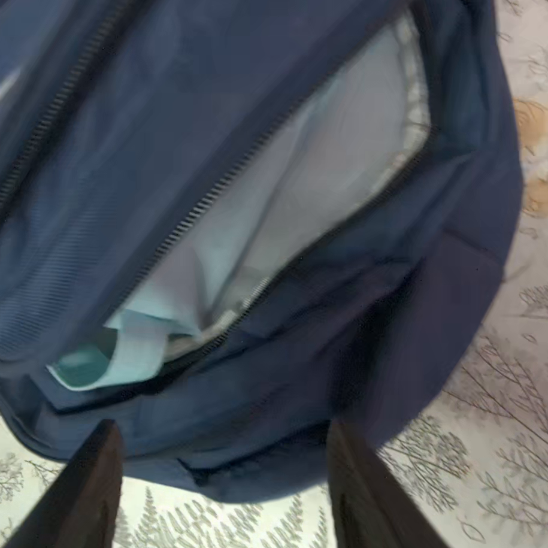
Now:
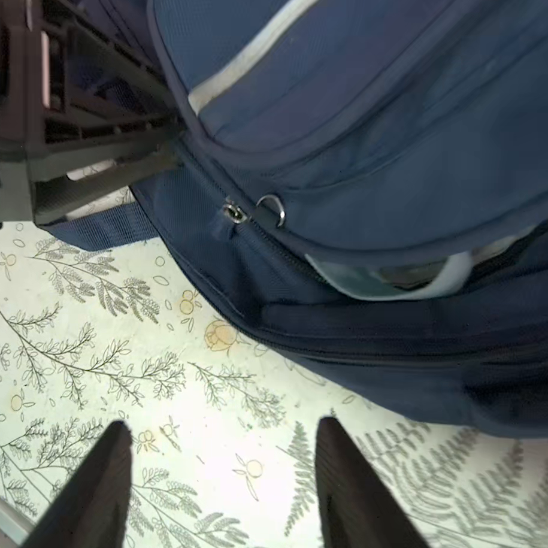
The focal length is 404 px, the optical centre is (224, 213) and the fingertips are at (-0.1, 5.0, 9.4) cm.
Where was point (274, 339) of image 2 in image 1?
[37, 449]
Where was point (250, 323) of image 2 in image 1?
[25, 431]
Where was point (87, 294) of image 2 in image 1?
out of view
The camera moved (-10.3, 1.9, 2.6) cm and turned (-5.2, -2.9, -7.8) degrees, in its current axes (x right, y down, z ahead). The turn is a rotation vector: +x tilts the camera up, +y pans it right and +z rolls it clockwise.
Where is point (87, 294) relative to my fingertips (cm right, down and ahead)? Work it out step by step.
Same point in image 1: out of view, so can't triangulate
Depth: about 26.4 cm
Right of the camera: about -9.0 cm
Down from the camera: about 5.0 cm
Offset = (right, down, depth) - fingertips = (-9.0, 5.0, 26.4) - (-0.1, 5.0, 9.4) = (-8.9, 0.0, 17.0) cm
Between the fingers? no
